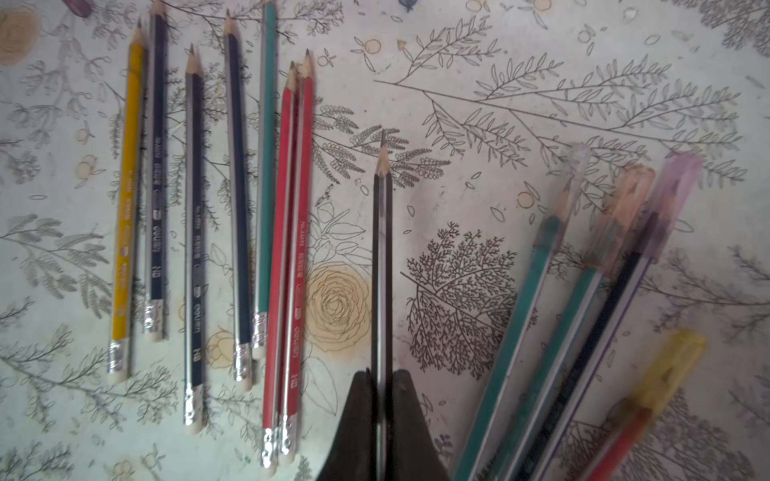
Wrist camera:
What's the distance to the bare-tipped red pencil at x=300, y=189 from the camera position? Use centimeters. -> 13.0 cm
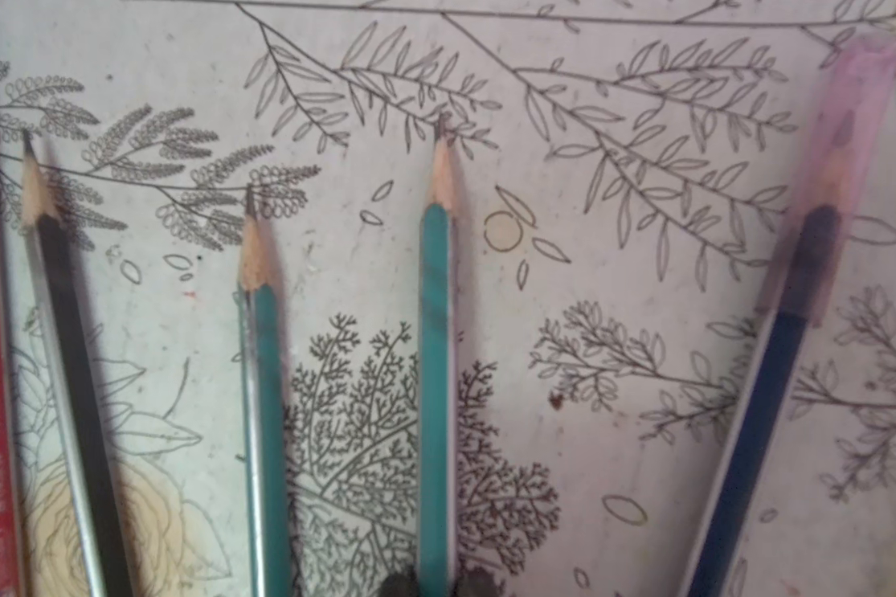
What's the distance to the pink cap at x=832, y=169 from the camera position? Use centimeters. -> 9.1 cm
